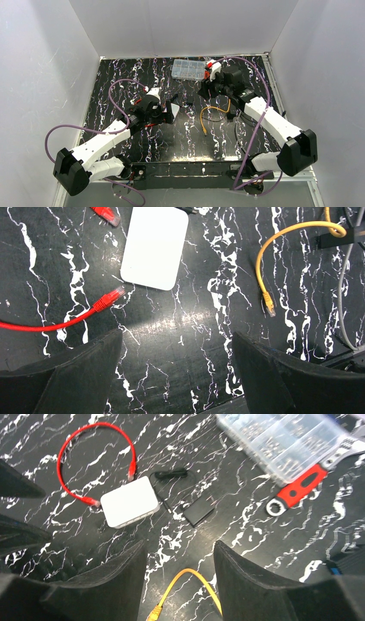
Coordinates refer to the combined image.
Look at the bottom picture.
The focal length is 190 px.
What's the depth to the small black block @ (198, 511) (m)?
0.34 meters.

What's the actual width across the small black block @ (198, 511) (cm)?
5 centimeters.

